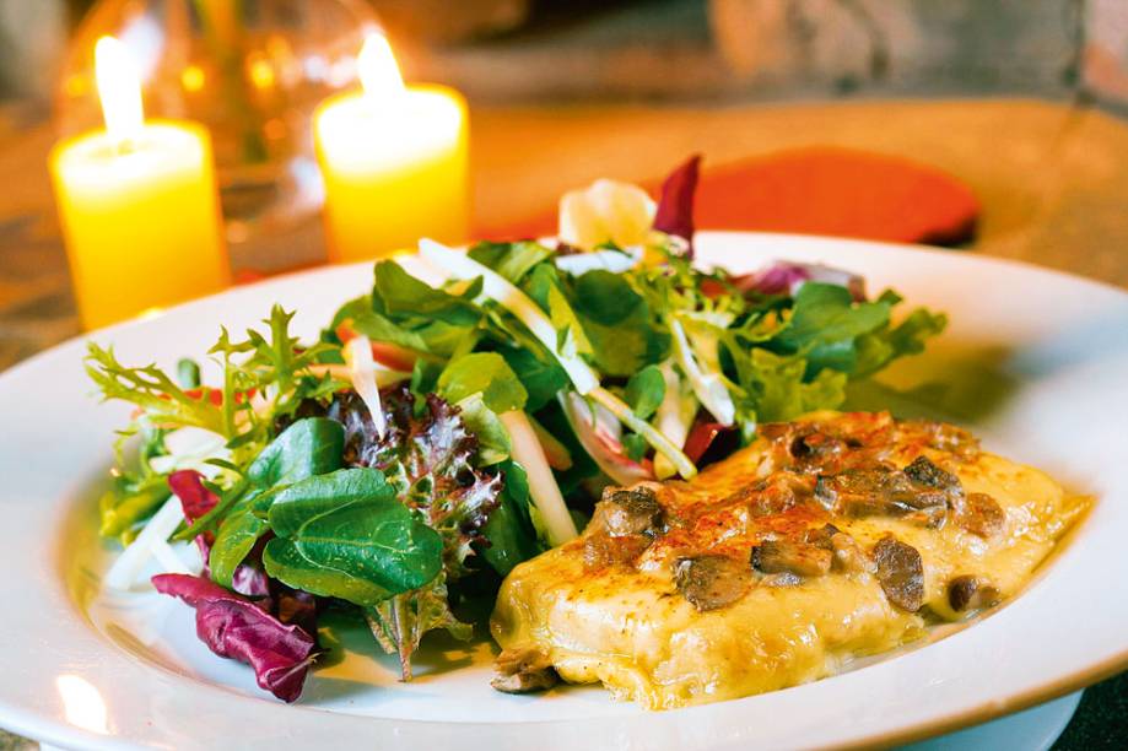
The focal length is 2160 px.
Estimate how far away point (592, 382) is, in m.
0.515
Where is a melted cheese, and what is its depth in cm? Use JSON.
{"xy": [767, 620], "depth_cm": 43.0}
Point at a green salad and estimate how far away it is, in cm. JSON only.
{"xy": [468, 419], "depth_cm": 49.1}
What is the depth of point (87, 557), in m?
0.526
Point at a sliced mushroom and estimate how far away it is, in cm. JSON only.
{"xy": [881, 495], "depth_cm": 46.5}
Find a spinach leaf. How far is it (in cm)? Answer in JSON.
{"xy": [350, 538], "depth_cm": 46.5}
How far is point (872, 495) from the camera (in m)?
0.465
